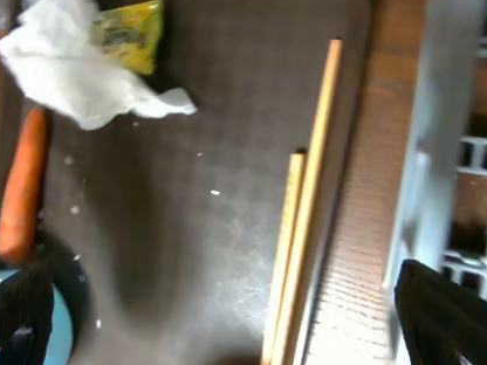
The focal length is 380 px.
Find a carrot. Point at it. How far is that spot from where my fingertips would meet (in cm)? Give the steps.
Where the fingertips would meet: at (228, 294), depth ≈ 9.5 cm
Carrot: at (23, 185), depth ≈ 32.0 cm
Forward = object depth − fingertip depth = 32.0 − 9.5 = 22.5 cm
Right of the fingertips ≈ -17.4 cm
Down from the fingertips ≈ -0.9 cm
Distance = √(forward² + right² + down²) = √(22.5² + (-17.4)² + (-0.9)²) = 28.5 cm
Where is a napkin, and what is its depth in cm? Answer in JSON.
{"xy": [75, 57], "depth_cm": 27.0}
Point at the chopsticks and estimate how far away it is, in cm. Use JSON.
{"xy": [309, 193], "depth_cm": 23.7}
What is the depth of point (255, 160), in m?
0.255
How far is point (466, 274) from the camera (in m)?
0.199
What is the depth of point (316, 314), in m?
0.244
